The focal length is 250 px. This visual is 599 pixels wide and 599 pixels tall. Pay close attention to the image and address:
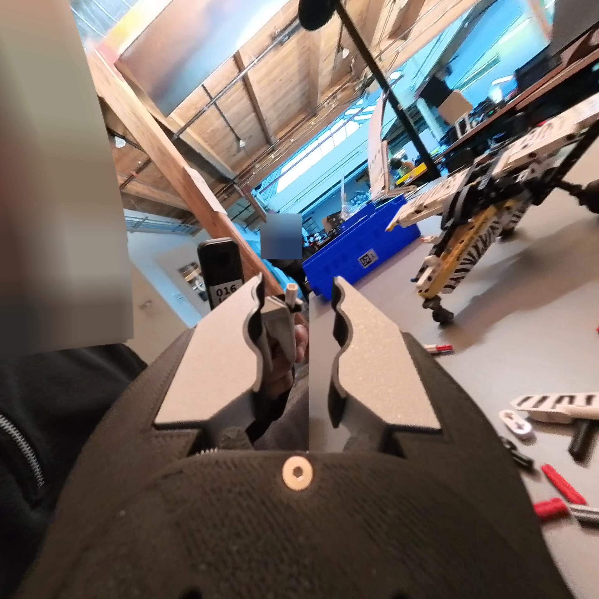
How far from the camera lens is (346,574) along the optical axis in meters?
0.04

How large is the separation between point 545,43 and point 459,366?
25.042 feet

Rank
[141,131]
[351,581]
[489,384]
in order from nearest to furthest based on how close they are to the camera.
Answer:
[351,581] → [489,384] → [141,131]

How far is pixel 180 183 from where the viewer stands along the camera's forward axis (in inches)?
77.09

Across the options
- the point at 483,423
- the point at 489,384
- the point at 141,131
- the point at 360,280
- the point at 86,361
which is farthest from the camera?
the point at 141,131

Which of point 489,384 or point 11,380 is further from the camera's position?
point 11,380

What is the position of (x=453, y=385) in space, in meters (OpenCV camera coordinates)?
(0.044, 0.025, 0.072)

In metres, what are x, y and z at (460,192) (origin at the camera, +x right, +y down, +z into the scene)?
(0.158, -0.105, 0.247)

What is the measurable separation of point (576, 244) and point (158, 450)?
324mm

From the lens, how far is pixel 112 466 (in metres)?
0.05

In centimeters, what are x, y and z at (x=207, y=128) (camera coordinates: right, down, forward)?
(-157.2, -291.3, 428.6)

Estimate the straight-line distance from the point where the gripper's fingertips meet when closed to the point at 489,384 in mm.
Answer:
137

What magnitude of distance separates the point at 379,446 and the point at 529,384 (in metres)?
0.13

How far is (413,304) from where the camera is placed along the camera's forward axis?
31.6 cm

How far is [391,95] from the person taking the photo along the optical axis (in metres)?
1.49

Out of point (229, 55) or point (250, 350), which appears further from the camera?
point (229, 55)

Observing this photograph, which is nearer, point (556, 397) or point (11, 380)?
point (556, 397)

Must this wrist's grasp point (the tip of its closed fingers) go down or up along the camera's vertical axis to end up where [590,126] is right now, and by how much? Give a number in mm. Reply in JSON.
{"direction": "up", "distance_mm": 102}

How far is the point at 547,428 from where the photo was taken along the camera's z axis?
12.0 cm

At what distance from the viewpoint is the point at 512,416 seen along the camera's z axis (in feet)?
0.43

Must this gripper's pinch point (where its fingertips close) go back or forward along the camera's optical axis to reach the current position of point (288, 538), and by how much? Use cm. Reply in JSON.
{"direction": "back", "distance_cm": 11.1}

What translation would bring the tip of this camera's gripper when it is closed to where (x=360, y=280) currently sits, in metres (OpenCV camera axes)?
(0.141, -0.029, 0.432)

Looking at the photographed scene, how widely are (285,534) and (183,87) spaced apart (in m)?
2.81

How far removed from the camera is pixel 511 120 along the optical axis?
23.67 inches

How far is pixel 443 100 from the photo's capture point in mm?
2327

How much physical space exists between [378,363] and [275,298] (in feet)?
0.40
